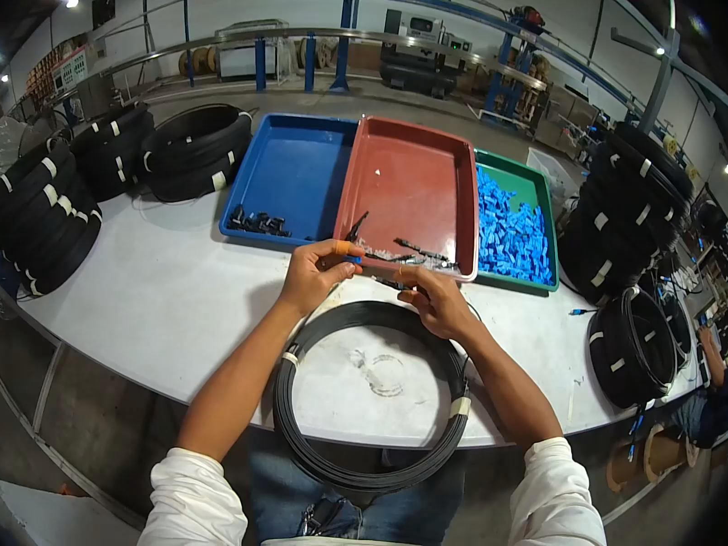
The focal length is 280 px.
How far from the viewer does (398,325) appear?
0.427 metres

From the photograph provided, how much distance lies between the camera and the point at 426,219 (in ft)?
1.817

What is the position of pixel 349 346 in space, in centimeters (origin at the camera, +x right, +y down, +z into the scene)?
(-2.1, 10.9, 40.9)

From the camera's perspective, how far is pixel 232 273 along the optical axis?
454mm

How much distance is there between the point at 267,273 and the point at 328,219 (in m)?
0.159

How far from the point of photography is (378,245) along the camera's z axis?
527 millimetres

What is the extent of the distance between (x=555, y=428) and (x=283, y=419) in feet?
1.211

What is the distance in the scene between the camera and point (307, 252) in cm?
35.0

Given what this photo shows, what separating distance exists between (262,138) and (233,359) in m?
0.489

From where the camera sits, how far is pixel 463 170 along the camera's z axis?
567mm

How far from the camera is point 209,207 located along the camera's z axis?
0.545 meters

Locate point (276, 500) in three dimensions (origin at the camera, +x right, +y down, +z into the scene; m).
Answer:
(-0.145, 0.399, 0.351)

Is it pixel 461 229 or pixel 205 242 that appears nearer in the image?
pixel 205 242

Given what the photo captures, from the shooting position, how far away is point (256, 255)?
491 millimetres

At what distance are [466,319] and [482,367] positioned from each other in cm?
7.6

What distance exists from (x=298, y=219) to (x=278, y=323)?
252 mm

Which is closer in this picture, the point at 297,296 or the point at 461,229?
the point at 297,296

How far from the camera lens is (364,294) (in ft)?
1.555

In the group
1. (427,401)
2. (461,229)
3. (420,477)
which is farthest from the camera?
(461,229)

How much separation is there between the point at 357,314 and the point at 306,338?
83mm

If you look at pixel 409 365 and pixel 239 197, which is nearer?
pixel 409 365

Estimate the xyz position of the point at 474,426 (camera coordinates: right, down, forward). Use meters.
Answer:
(0.165, 0.222, 0.343)

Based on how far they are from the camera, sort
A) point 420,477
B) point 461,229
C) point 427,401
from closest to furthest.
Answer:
1. point 420,477
2. point 427,401
3. point 461,229
